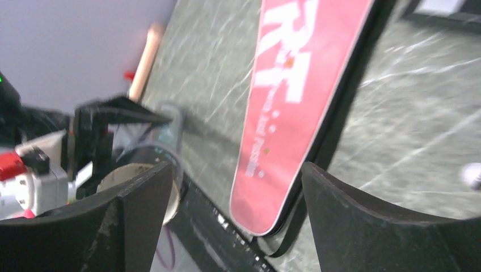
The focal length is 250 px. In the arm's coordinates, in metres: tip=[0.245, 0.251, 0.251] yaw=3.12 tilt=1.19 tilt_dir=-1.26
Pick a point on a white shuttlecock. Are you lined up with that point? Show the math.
White shuttlecock: pixel (469, 174)
Where the gripper would land if it went straight down: (354, 176)
Offset right in the picture ≈ 0.119 m
Offset up in the picture ≈ 0.000 m
Picture right, in the arm's axes = (cos(yaw), sin(yaw)) = (cos(3.12), sin(3.12)) = (-1.000, 0.022)
Picture up, in the arm's axes = (-sin(yaw), cos(yaw)) = (-0.022, -1.000)
Move = offset right · picture right + offset up · picture up = 0.119 · (-1.000, 0.022) + 0.000 · (-0.022, -1.000) = (-0.119, 0.003) m
Goal = tip + move = (0.245, 0.251) + (-0.119, 0.003) = (0.126, 0.254) m
Distance to move = √((-0.119)² + 0.003²) = 0.119 m
Lined up (within 0.02 m)? 0.119 ≥ 0.02, so no
